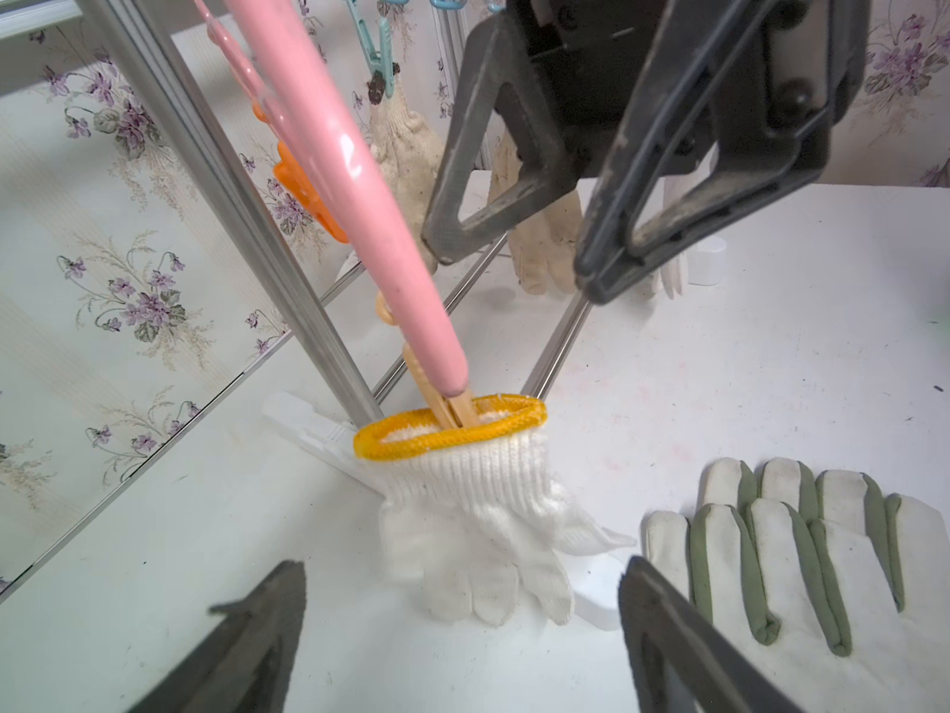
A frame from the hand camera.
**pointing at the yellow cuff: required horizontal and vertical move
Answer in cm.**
Right 2.2 cm, up 0.3 cm.

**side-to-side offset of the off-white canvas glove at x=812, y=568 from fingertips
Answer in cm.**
Right 22.3 cm.

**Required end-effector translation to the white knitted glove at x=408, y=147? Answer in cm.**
Left 6.0 cm, up 7.7 cm, forward 43.0 cm.

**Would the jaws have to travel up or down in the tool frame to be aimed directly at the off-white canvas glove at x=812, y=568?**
Down.

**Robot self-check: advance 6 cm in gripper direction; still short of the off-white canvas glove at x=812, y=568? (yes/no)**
Yes.

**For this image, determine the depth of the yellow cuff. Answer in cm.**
About 14.7 cm.

